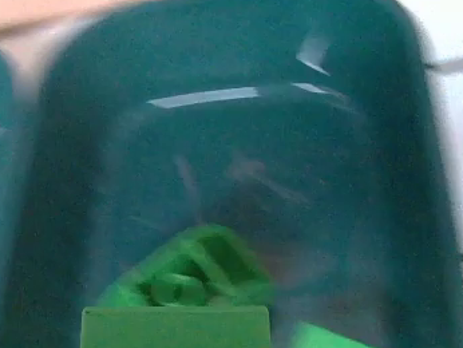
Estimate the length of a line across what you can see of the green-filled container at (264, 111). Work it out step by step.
Actual size: about 16.2 cm
Opposite edges: (28, 178), (449, 211)
Size in the image = sqrt((449 - 28)^2 + (211 - 178)^2) = 422 px
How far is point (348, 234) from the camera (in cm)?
23.5
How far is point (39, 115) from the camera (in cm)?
23.7
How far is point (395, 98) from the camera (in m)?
0.214
